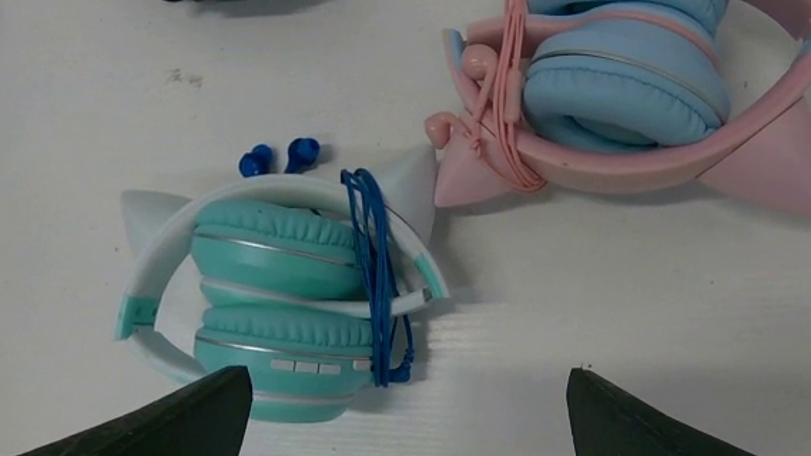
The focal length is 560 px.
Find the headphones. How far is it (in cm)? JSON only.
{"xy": [619, 107], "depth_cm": 22.2}
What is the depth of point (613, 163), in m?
0.237
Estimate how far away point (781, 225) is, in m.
0.272
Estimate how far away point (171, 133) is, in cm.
34.5
